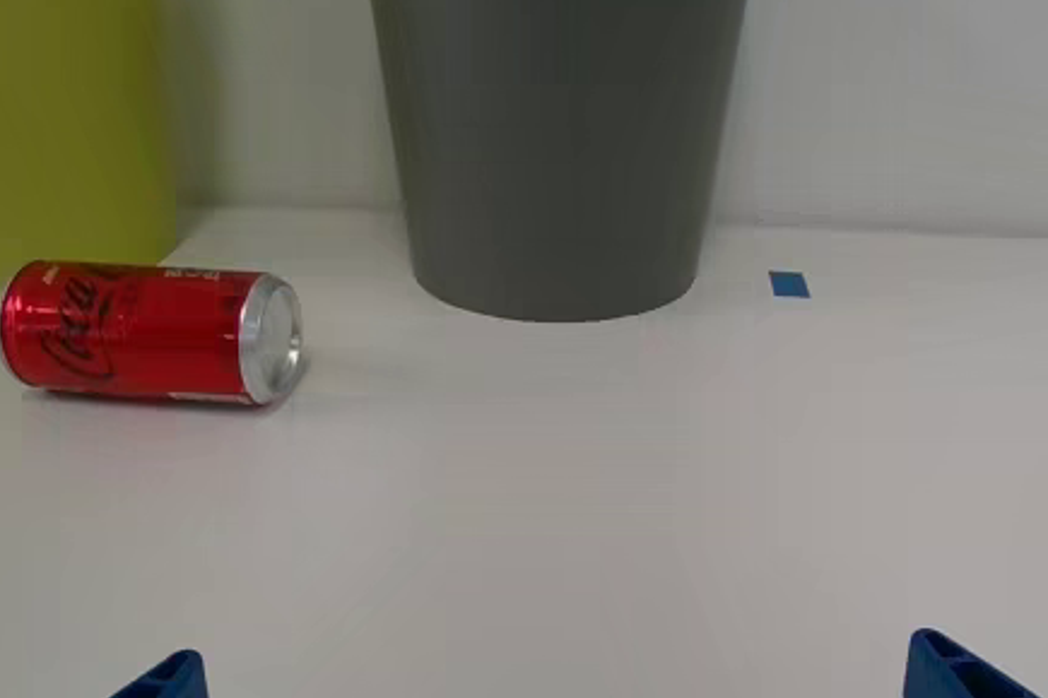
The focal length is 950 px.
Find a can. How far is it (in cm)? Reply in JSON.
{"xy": [150, 335], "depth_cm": 35.6}
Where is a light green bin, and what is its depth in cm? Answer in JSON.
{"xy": [68, 32], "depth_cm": 43.6}
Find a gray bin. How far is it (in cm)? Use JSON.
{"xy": [564, 46], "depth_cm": 39.8}
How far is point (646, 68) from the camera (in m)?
0.410
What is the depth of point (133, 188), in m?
0.496
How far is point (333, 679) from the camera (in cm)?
25.2
